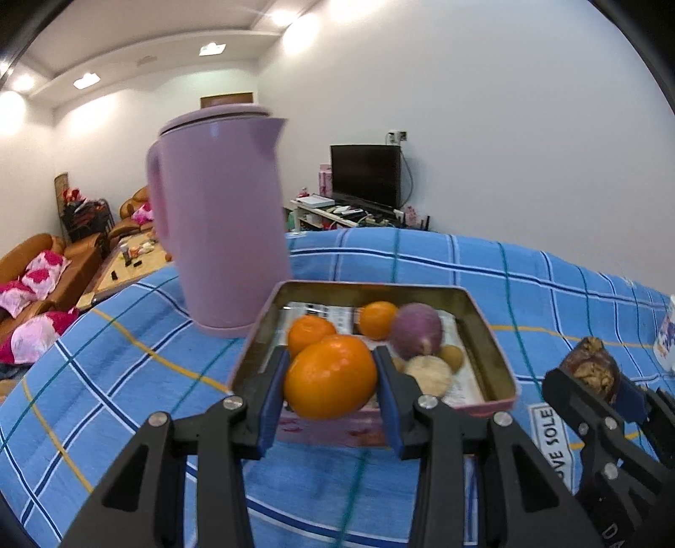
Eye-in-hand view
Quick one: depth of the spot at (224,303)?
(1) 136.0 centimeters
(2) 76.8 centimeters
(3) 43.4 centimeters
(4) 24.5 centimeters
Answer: 4
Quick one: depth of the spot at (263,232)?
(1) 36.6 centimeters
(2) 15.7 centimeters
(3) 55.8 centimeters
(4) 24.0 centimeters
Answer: 4
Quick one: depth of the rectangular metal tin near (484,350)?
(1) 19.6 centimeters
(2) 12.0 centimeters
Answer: 1
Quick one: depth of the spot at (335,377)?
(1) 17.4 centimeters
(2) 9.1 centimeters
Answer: 2
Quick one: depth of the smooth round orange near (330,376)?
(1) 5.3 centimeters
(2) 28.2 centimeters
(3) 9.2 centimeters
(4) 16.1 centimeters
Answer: 3
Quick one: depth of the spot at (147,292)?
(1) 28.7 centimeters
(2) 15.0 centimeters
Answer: 1
